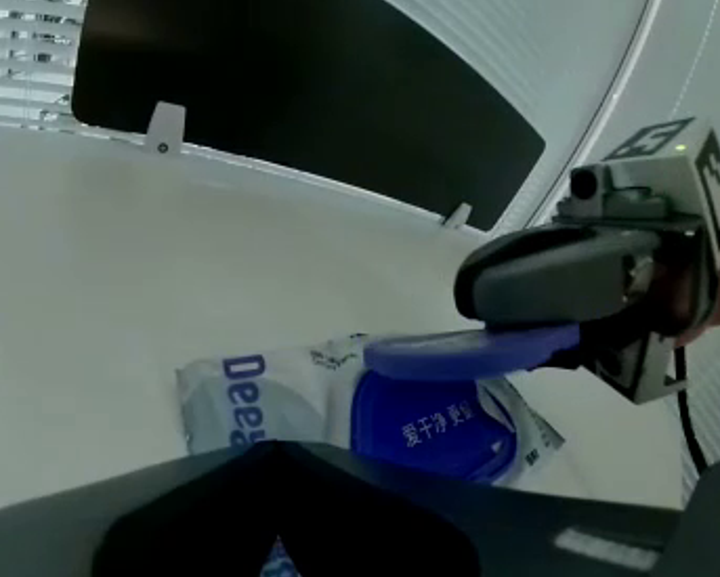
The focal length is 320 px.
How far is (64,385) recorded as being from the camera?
0.094 meters

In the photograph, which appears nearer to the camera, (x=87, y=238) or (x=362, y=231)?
(x=87, y=238)

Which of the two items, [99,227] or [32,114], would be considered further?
[32,114]

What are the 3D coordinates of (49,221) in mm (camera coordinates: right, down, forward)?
(-197, -46, 140)

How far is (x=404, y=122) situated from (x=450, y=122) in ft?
0.306

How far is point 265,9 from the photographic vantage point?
0.823 feet

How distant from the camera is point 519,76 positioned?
50.4 centimetres

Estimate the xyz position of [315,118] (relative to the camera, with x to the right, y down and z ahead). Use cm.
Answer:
(-4.7, -21.1, 36.4)

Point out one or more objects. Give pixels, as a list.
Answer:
- wet wipes pack (244, 399)

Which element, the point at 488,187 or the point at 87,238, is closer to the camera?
the point at 87,238

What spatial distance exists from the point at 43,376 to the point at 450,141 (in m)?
0.573

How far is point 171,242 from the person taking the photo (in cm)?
19.1

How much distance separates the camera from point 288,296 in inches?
8.63

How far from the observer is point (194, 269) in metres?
0.187

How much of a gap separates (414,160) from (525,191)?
0.393 meters

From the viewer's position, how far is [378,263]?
334mm

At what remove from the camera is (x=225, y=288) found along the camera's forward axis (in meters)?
0.191

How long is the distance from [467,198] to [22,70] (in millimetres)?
703
